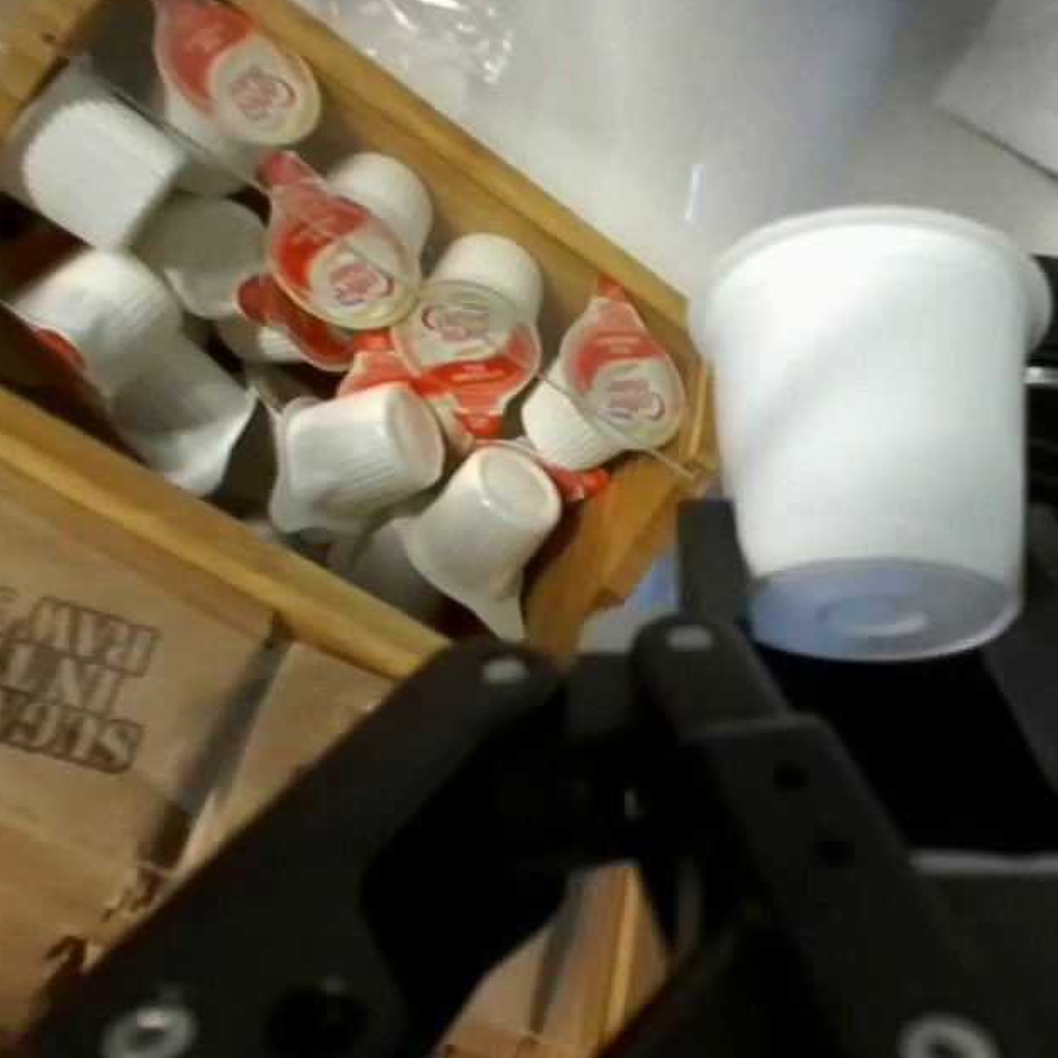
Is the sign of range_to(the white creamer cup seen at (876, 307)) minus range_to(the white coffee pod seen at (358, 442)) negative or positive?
negative
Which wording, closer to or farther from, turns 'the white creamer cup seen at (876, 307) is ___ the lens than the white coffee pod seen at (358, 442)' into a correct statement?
closer to
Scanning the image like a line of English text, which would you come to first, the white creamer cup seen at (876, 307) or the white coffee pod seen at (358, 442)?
the white coffee pod
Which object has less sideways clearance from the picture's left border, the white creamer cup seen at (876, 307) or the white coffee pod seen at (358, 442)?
the white coffee pod
